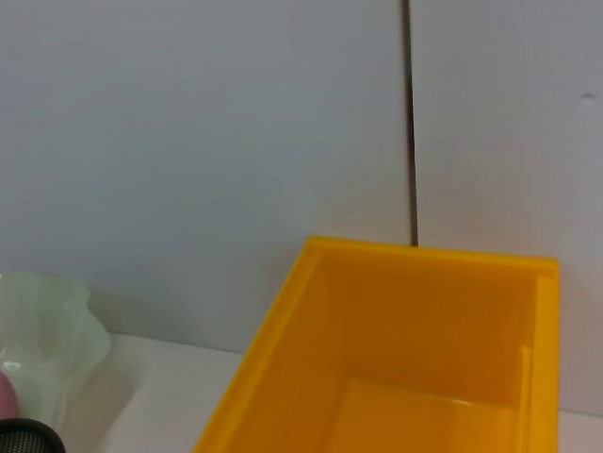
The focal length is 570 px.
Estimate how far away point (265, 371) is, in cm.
27.3
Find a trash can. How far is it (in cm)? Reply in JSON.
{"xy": [424, 378], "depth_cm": 37.5}
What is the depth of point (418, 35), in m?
0.26
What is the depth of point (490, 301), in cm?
31.7
